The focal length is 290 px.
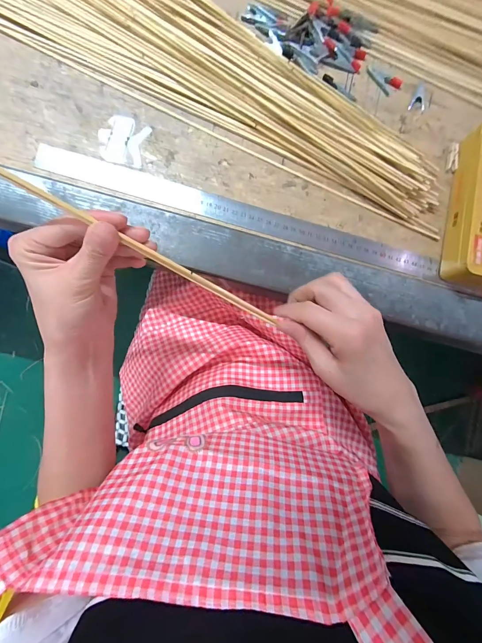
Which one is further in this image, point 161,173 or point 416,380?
point 416,380

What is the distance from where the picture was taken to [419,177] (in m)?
0.321

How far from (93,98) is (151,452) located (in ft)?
1.252

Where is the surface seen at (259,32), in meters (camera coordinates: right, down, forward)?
(0.021, -0.335, 0.332)

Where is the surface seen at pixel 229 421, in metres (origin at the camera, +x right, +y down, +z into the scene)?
(-0.013, 0.110, 0.316)

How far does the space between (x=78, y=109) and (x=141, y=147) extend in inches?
3.14

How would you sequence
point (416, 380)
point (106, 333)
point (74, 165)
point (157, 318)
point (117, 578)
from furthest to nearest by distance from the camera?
1. point (416, 380)
2. point (157, 318)
3. point (74, 165)
4. point (106, 333)
5. point (117, 578)

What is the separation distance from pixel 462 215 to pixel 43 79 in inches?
19.26

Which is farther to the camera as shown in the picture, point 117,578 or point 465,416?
point 465,416

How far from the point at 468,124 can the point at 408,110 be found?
0.266ft

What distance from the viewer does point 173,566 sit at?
0.184m

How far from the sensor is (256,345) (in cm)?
36.8

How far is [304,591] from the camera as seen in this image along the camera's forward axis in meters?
0.171

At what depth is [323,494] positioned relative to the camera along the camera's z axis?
226 millimetres

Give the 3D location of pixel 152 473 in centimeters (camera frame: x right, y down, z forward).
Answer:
(-7.1, 12.2, 23.1)

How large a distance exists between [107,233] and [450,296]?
369 millimetres

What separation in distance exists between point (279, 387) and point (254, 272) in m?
0.148

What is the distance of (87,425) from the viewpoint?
27.9 cm

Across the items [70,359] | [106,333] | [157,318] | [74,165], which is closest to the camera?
[70,359]

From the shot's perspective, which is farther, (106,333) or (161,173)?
(161,173)

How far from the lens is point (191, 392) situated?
0.363 meters

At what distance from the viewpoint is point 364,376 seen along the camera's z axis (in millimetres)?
222

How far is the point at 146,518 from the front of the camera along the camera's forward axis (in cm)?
20.6
